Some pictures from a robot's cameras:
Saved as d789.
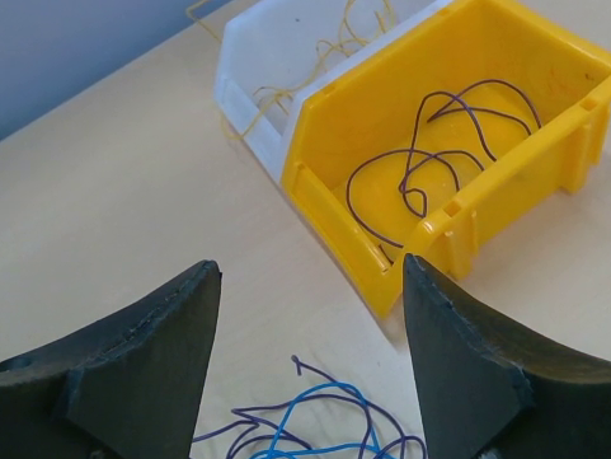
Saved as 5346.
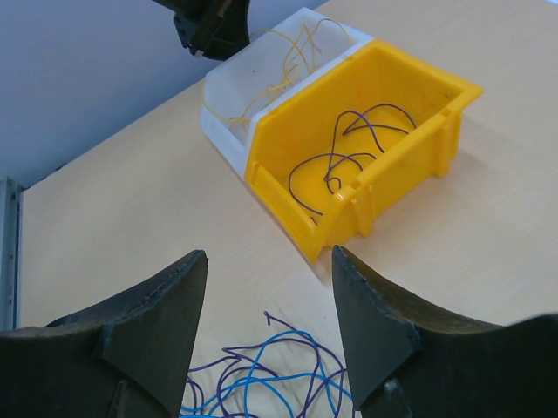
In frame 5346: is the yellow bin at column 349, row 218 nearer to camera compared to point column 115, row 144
Yes
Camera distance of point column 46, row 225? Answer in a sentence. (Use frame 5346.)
The depth is 18.2in.
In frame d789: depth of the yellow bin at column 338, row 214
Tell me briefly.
Roughly 11.5in.
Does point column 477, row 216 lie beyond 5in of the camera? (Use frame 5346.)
Yes
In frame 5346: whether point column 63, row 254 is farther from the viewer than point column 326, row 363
Yes
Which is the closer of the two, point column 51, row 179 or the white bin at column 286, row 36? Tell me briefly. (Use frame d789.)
Going with the white bin at column 286, row 36.
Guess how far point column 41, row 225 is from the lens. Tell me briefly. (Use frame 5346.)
Looks like 18.4in.
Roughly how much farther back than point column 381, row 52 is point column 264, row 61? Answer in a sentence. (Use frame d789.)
It's 3.7in deeper.
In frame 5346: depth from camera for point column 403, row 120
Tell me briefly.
13.5in or so.
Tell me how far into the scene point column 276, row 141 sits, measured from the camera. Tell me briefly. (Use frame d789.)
Close to 13.6in.
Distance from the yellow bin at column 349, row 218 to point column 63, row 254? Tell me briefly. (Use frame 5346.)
Just about 14.0in.
